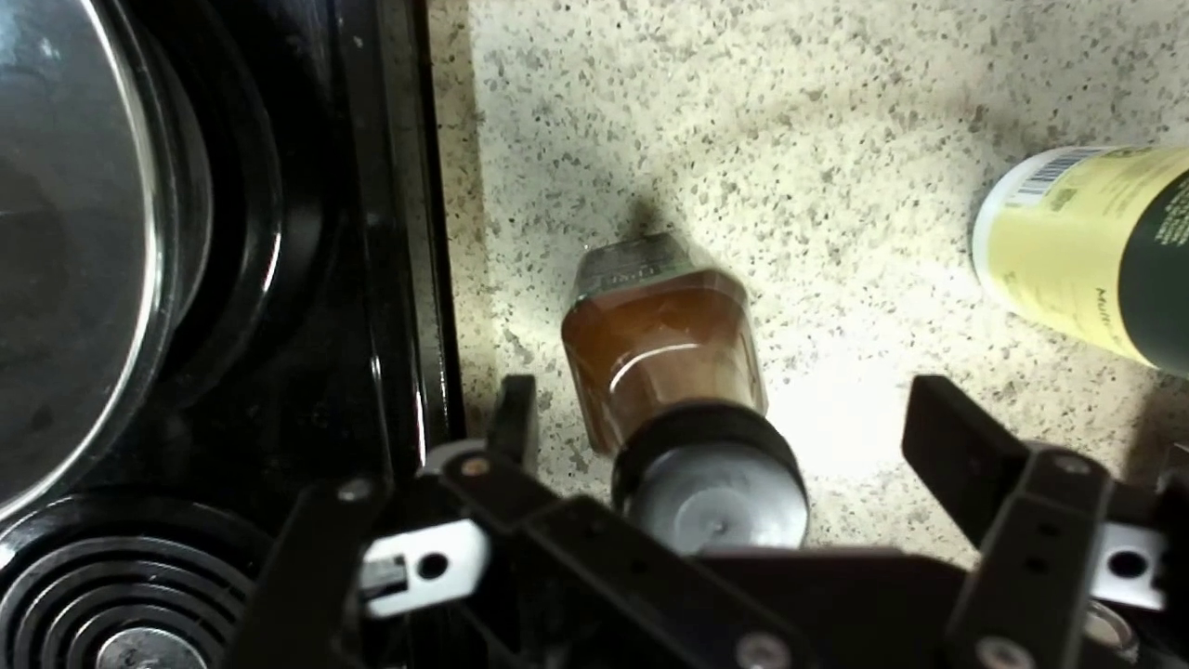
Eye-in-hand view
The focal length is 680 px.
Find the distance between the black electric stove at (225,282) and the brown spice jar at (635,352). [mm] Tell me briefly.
Roughly 187 mm.
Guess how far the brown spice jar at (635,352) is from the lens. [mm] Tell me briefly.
Roughly 199 mm from the viewpoint.
